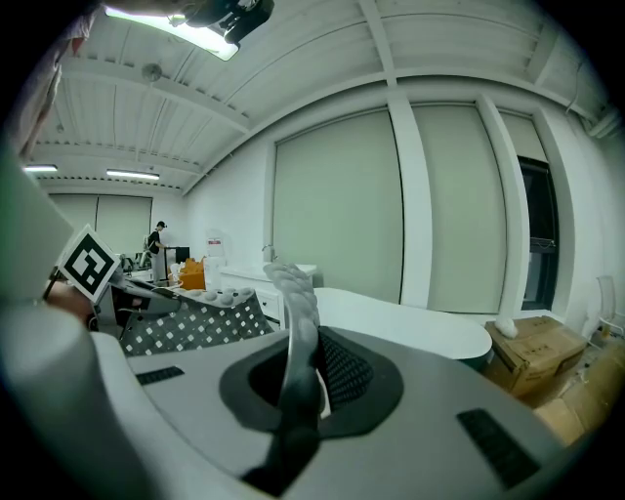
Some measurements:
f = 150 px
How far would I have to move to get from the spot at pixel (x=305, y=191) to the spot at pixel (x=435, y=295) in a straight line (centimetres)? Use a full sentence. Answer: The actual distance between the spot at pixel (x=305, y=191) and the spot at pixel (x=435, y=295) is close to 175.9 centimetres.
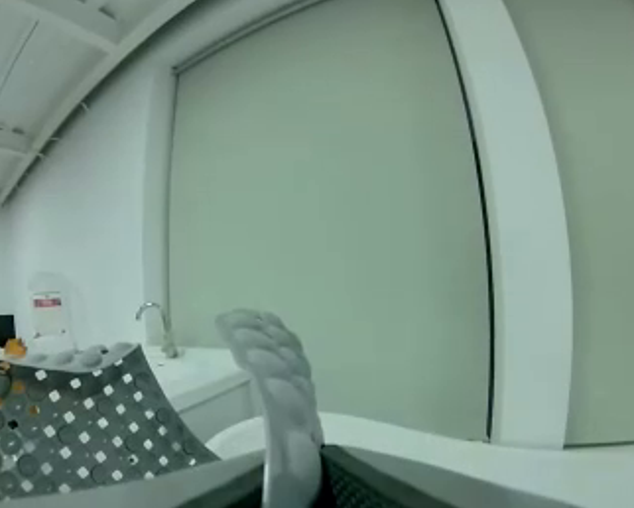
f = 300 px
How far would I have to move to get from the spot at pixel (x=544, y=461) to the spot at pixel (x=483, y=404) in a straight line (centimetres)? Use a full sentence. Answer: The actual distance between the spot at pixel (x=544, y=461) and the spot at pixel (x=483, y=404) is close to 31.3 centimetres.
